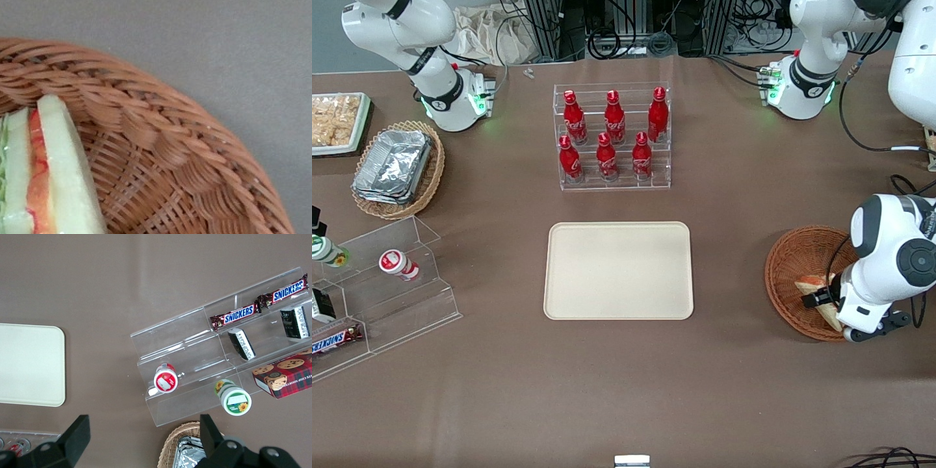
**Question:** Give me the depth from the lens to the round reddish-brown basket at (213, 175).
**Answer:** 19.1 cm

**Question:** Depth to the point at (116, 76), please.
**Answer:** 18.0 cm

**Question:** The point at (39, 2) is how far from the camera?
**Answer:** 23.1 cm

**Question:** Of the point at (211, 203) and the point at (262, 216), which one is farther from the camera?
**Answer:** the point at (211, 203)

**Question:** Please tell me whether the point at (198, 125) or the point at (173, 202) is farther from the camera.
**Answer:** the point at (173, 202)

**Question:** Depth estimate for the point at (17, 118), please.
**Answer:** 20.2 cm

